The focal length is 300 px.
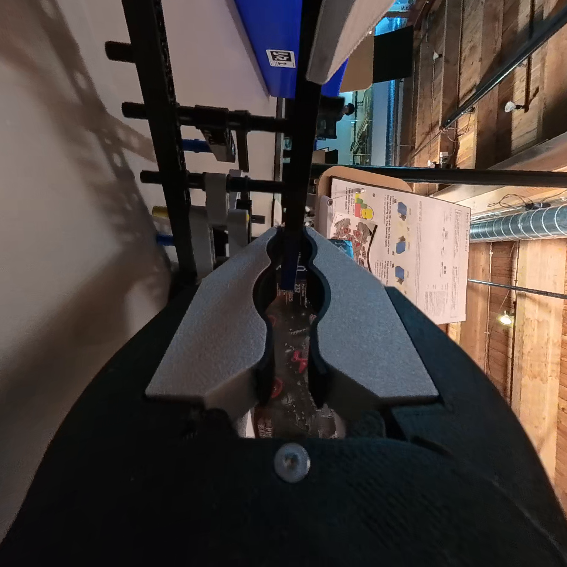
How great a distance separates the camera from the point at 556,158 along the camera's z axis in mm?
2096

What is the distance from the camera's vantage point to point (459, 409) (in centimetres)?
6.3

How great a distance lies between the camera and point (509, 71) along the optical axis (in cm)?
312.6

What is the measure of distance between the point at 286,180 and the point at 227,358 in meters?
0.064

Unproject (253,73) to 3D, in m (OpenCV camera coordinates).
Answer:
(-0.033, -0.236, 0.312)

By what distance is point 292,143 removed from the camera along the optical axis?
9.3cm

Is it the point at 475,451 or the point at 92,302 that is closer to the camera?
the point at 475,451

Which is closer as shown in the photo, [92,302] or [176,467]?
[176,467]

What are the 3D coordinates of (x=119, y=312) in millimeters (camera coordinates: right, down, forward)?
(-60, 10, 113)

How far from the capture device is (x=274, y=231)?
0.399 ft

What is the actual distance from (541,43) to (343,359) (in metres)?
4.438

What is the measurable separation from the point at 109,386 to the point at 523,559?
76 millimetres

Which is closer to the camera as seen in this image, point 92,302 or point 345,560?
point 345,560

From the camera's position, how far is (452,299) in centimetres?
70.3

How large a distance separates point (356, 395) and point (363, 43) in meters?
2.243

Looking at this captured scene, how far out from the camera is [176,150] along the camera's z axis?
0.099 m

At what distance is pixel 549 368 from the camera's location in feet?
10.222

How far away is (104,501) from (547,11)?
16.171 ft

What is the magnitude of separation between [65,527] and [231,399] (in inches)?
1.25

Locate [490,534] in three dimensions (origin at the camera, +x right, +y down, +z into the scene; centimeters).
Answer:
(2.9, 3.5, 4.5)

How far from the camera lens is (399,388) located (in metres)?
0.067
